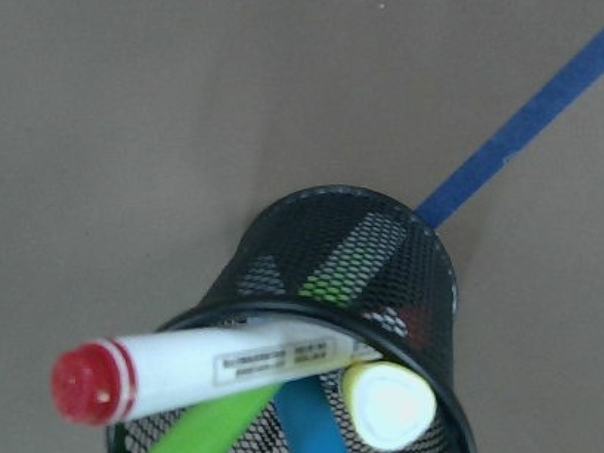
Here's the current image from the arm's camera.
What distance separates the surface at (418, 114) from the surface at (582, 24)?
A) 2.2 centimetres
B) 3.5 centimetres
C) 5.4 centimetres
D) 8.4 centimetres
C)
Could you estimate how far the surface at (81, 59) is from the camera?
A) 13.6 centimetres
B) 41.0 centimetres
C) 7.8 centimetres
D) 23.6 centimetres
D)
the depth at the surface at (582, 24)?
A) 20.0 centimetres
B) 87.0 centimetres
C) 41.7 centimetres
A)
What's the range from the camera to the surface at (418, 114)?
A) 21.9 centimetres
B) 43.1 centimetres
A)
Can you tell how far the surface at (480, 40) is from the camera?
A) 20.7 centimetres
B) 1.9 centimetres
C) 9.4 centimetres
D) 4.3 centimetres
A)
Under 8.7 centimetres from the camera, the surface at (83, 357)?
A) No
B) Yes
A)
